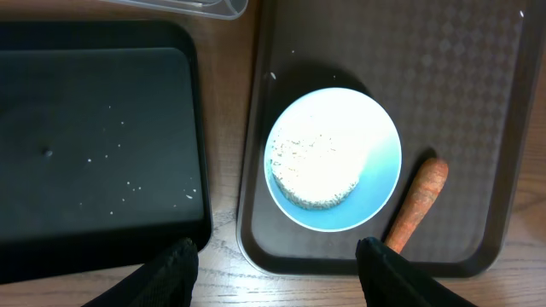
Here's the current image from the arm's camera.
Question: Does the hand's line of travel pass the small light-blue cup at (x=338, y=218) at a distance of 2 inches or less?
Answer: No.

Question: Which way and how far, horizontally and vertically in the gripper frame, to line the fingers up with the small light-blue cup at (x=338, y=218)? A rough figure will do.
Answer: Right: 2 inches; down: 4 inches.

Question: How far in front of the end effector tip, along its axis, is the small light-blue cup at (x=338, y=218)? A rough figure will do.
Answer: 5 inches.

